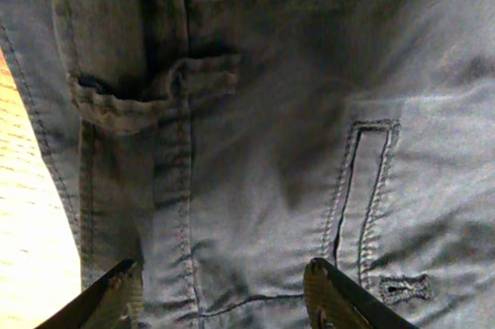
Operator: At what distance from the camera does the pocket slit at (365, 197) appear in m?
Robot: approximately 0.140 m
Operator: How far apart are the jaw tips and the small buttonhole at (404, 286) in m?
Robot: approximately 0.113 m
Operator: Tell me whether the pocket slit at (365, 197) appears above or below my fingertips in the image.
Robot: above
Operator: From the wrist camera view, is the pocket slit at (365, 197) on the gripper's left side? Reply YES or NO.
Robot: NO
